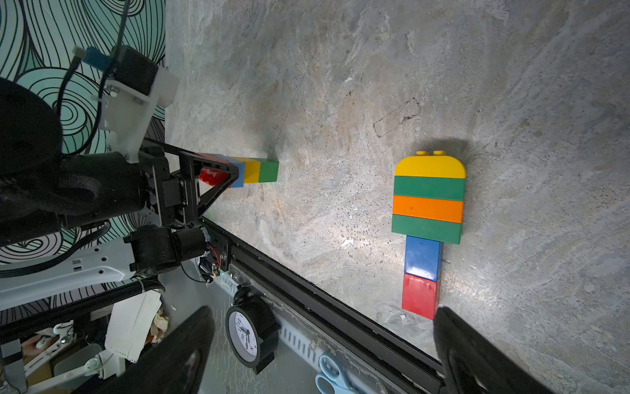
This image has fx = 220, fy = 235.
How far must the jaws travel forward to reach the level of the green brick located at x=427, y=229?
0.121 metres along the approach axis.

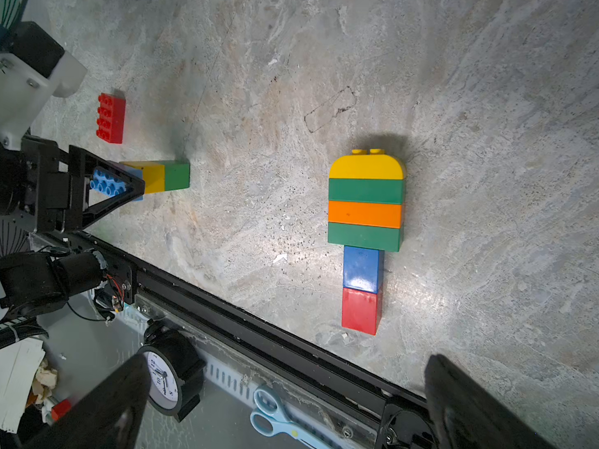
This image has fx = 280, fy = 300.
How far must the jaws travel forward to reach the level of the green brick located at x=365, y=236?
0.151 metres along the approach axis.

